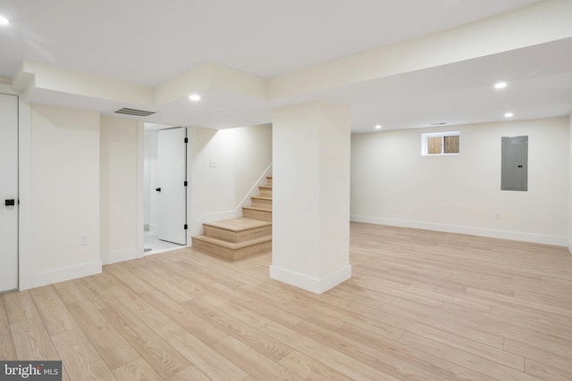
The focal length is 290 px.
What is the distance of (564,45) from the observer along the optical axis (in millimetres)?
1769

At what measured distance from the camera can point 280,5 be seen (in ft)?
5.84

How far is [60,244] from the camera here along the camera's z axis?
11.5 ft

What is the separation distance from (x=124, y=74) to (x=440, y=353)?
3706mm

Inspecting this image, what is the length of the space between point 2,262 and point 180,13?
3.27 meters

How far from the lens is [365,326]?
2.48 metres

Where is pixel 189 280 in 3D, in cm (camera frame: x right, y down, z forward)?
(-115, 108, 354)

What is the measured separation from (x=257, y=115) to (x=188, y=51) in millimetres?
1591

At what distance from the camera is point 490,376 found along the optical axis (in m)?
1.86

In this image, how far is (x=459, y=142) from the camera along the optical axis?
6.05 m

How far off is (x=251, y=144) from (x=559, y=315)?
502 centimetres

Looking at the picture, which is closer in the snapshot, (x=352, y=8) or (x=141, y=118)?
(x=352, y=8)

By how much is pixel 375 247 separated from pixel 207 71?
388cm

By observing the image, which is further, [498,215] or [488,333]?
[498,215]

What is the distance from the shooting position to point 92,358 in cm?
206

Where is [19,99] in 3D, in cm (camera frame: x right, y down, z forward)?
(-287, -98, 317)

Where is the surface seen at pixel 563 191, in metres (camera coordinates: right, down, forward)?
(4.82, 0.02, 5.12)

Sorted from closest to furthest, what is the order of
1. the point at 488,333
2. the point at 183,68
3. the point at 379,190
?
the point at 488,333, the point at 183,68, the point at 379,190

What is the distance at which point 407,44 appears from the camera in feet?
7.32

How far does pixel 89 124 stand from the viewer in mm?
3648

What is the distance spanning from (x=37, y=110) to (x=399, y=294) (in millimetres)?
4437

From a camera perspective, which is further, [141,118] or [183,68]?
[141,118]

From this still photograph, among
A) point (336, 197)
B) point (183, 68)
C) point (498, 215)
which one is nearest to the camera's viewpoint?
point (183, 68)
